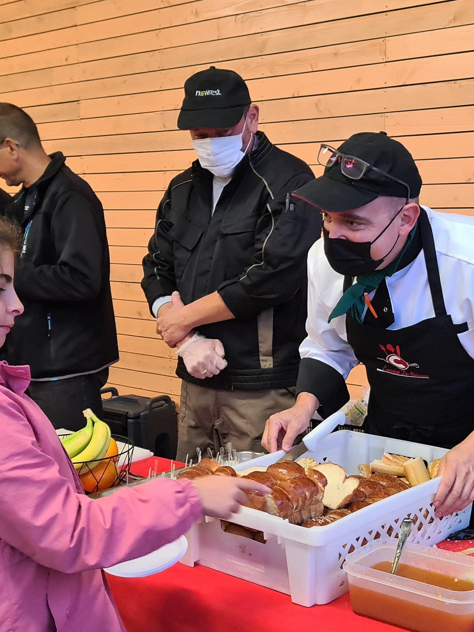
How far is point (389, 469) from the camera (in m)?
1.985
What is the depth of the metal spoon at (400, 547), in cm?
158.2
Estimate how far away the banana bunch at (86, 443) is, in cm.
220.7
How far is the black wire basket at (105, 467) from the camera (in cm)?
218.9
